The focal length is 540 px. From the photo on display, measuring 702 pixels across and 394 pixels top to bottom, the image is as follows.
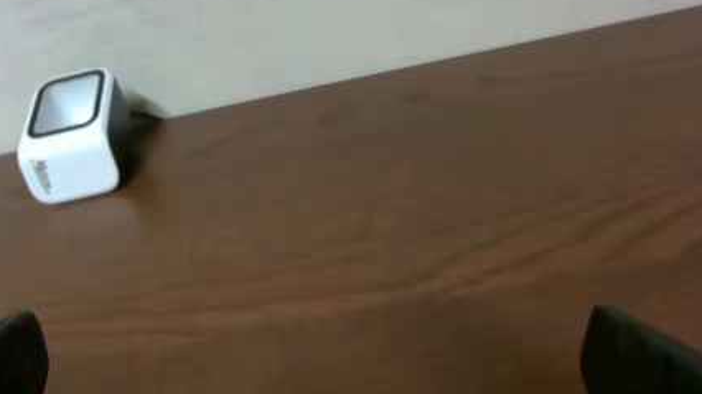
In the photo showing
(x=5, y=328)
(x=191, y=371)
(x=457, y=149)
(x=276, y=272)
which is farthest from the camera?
(x=457, y=149)

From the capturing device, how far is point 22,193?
538 millimetres

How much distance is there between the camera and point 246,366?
31.0 cm

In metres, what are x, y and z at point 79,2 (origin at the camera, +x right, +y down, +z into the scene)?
(-0.287, -0.205, 0.530)

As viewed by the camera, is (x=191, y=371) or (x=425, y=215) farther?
(x=425, y=215)

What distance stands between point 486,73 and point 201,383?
1.377 feet

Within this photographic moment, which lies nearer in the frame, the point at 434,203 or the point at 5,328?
the point at 5,328

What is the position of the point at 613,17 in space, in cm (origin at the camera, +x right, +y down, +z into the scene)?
(29.3, -20.2, 60.9)

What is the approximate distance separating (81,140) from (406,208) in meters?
0.30

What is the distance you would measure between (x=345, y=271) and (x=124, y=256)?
185mm

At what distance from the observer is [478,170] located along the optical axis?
1.404 feet

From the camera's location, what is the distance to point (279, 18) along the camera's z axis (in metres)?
0.57

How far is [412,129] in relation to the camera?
500 mm

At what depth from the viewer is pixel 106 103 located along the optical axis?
0.50m

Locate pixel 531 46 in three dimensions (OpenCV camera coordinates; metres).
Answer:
(0.200, -0.167, 0.602)

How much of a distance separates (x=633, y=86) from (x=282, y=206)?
330 millimetres

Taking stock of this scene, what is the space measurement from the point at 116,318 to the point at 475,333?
0.771ft

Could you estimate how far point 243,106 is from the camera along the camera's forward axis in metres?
0.62

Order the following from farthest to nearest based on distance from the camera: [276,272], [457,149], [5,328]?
[457,149], [276,272], [5,328]

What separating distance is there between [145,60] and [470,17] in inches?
14.39

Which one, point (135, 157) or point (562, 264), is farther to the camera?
point (135, 157)

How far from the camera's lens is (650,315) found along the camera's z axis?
0.30m

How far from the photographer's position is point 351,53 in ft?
1.97
